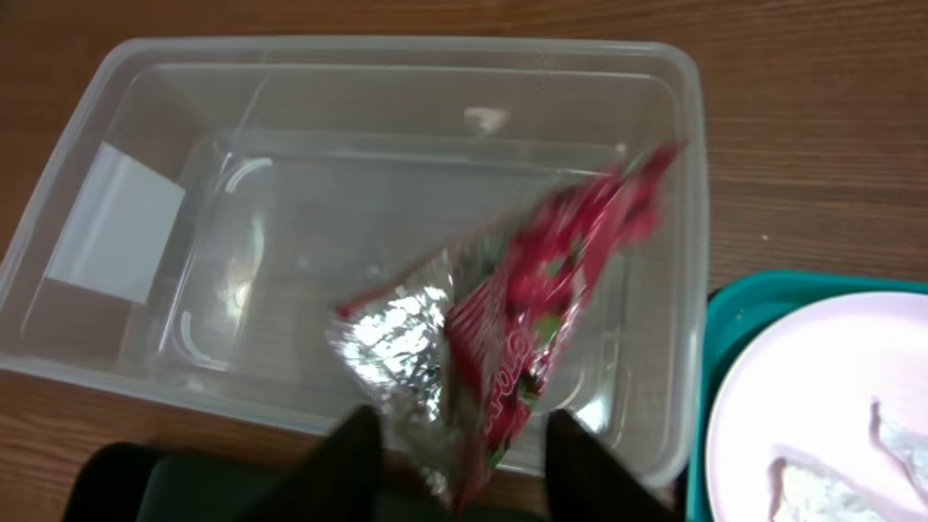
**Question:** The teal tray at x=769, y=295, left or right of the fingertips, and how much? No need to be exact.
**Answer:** 17cm to the right to line up with the teal tray.

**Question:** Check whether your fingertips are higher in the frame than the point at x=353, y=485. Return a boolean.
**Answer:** True.

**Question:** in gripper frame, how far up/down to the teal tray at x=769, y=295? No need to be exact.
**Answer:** The up/down move of the end effector in its own frame that lines it up with the teal tray at x=769, y=295 is 6cm down.

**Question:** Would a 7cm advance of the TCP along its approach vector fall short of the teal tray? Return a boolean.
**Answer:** true

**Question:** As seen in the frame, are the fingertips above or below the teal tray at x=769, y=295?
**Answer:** In the frame, the fingertips are below the teal tray at x=769, y=295.

